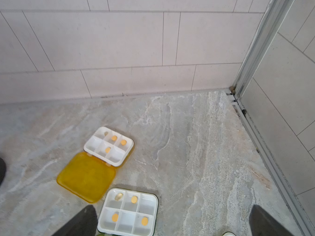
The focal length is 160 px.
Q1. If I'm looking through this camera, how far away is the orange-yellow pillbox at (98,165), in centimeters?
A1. 33.4

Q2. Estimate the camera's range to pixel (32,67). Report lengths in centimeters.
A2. 37.7

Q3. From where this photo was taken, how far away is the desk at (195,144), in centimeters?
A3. 36.8

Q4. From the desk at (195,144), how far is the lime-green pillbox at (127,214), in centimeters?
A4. 19.6

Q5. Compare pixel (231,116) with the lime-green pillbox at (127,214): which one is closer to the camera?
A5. lime-green pillbox at (127,214)

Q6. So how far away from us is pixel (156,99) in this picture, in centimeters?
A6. 46.2

